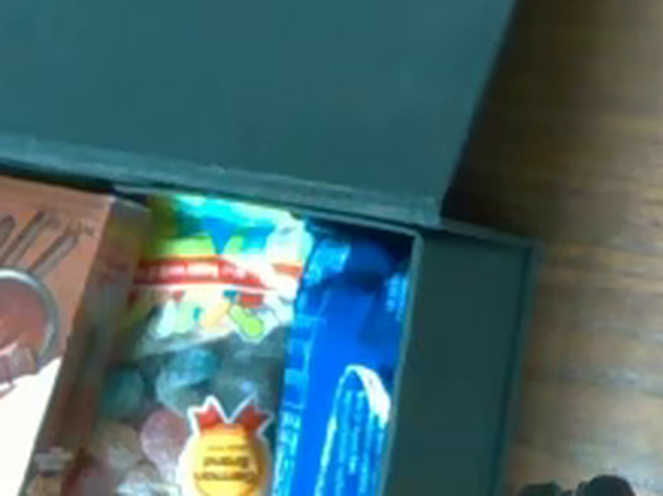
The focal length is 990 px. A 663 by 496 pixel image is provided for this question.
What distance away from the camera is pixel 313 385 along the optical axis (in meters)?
0.26

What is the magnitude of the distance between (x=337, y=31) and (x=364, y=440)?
3.98 inches

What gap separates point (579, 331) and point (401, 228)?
0.281 ft

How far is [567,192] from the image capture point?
27.2 centimetres

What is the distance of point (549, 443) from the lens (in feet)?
0.89

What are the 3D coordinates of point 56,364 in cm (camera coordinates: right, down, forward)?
(-6.9, 3.0, 28.1)

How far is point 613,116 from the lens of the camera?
0.27 metres

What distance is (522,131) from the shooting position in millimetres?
279

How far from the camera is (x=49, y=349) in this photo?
0.926 ft

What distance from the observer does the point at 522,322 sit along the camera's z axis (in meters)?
0.27

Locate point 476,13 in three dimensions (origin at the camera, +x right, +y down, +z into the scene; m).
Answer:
(0.034, -0.054, 0.224)

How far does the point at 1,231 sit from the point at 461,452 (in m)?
0.14

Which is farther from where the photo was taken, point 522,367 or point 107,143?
point 522,367

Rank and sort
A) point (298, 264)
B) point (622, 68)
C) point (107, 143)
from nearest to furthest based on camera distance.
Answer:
1. point (107, 143)
2. point (622, 68)
3. point (298, 264)

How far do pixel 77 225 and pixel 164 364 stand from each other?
46 mm

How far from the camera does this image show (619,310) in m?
0.26

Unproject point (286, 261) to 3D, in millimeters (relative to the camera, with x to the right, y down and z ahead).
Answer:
(-11, 4, 290)

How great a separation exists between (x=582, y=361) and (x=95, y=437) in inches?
5.47

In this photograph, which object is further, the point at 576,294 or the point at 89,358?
the point at 89,358

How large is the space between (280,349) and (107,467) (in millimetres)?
58

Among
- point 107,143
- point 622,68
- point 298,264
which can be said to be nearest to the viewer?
point 107,143

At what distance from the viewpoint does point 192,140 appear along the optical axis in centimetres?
23.6

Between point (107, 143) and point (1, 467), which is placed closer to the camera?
point (107, 143)
